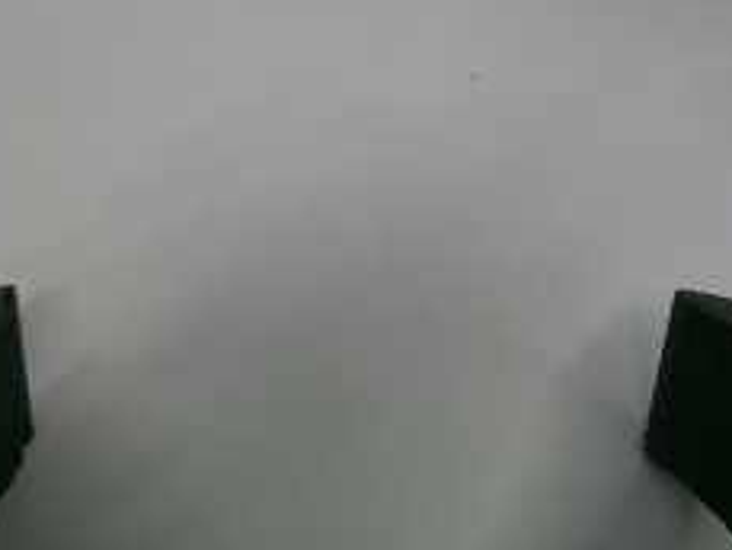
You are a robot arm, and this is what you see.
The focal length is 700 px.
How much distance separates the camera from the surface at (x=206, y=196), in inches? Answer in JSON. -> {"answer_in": 4.6}
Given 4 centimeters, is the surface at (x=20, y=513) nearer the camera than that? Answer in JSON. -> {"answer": false}
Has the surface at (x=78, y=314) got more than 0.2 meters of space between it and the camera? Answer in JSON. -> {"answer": false}
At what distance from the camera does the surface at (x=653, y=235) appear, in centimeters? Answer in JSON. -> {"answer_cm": 12.4}
